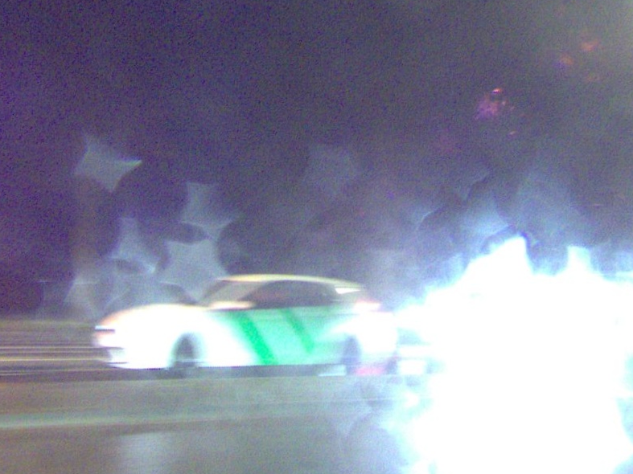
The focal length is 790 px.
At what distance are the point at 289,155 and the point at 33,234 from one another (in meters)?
12.3

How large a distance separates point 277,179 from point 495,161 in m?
11.4

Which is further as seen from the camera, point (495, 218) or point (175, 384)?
point (495, 218)

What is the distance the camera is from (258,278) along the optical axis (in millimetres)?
11385

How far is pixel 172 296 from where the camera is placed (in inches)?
452

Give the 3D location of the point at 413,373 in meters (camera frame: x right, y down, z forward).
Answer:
(1.24, 1.72, 10.32)

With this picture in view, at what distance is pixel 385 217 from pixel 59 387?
842 inches

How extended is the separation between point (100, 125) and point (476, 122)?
23.3m

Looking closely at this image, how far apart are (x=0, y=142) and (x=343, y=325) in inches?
640

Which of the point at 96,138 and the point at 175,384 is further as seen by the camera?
the point at 96,138

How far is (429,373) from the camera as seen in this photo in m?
10.4

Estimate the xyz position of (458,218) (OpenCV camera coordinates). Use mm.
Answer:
(6999, -881, 40190)

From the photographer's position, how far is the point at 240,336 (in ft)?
35.7

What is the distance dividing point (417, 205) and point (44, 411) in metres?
23.5

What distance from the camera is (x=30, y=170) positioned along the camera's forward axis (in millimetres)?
22336

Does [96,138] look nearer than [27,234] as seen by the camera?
Yes

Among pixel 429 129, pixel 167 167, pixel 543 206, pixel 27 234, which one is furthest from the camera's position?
pixel 543 206

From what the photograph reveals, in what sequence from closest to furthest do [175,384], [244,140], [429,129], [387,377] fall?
[175,384] < [387,377] < [429,129] < [244,140]

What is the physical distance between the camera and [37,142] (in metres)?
22.1

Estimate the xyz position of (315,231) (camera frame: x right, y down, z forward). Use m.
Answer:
(-0.09, -0.21, 36.55)

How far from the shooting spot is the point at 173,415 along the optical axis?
7626 mm

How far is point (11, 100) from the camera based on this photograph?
73.0 ft

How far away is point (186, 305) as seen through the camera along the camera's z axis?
1068cm
